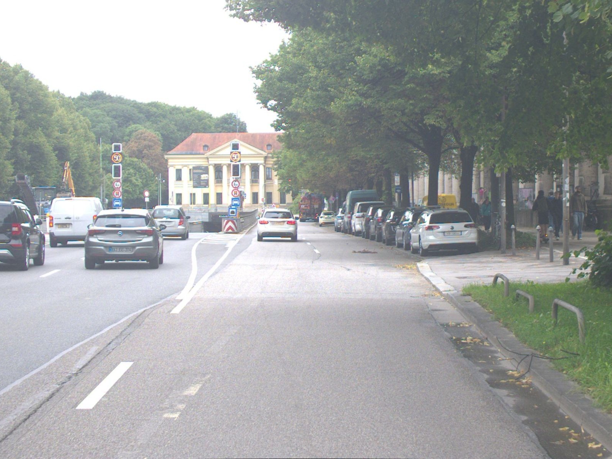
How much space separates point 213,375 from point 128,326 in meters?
5.05

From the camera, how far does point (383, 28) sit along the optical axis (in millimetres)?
19471

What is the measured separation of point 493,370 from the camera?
497 inches

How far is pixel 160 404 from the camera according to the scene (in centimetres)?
1010

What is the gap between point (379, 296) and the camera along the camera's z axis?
22.9 meters

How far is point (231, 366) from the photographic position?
12.7 metres

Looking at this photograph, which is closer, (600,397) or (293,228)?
(600,397)

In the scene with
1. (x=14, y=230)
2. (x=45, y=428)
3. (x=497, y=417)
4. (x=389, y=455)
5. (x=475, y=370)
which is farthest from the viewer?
(x=14, y=230)

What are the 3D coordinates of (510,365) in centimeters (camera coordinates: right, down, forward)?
(199, 132, 1273)

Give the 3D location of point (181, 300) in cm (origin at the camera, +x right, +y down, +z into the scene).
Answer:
(-203, 116, 2143)

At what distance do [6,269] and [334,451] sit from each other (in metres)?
23.7

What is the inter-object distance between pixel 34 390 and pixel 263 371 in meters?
2.29

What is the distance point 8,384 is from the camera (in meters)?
11.2

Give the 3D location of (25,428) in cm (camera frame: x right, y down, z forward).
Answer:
(-193, 136, 902)

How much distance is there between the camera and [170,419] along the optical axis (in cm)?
949

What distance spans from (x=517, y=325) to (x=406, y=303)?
5.43 metres

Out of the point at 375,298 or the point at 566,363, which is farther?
the point at 375,298

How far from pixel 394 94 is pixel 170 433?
95.6 feet

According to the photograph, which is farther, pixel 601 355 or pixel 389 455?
pixel 601 355

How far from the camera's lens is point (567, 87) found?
61.9 ft

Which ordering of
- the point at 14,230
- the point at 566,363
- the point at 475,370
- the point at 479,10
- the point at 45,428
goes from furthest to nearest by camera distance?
the point at 14,230, the point at 479,10, the point at 475,370, the point at 566,363, the point at 45,428

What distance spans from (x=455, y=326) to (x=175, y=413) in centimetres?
815

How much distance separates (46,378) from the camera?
11595 millimetres
